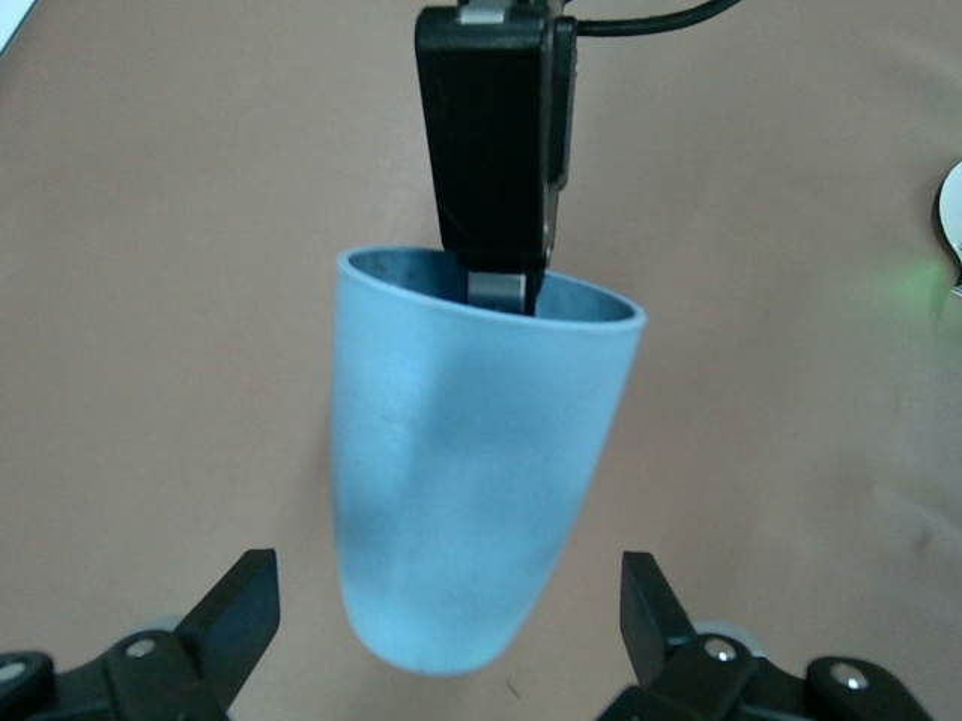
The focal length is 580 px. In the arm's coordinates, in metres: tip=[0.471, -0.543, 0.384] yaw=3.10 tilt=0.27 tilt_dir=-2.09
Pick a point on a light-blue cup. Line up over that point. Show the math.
Light-blue cup: pixel (472, 413)
Spot straight below the gripper: (439, 553)
Error right in the picture: about 0.011 m
Error up in the picture: about 0.051 m
Picture right, in the arm's axes = (cos(yaw), sin(yaw)) = (cos(3.10), sin(3.10)) = (-0.999, 0.042)
Picture up, in the arm's axes = (-sin(yaw), cos(yaw)) = (-0.042, -0.999)
Move = error right * picture right + error up * picture up = 0.011 * (-0.999, 0.042) + 0.051 * (-0.042, -0.999) = (-0.013, -0.050) m
Target = tip + move = (0.471, -0.543) + (-0.013, -0.050) = (0.458, -0.593) m
Length of the move = sqrt((-0.013)^2 + (-0.050)^2) = 0.052 m
Lined up before the move (within 0.02 m)? 0.052 >= 0.02, so no
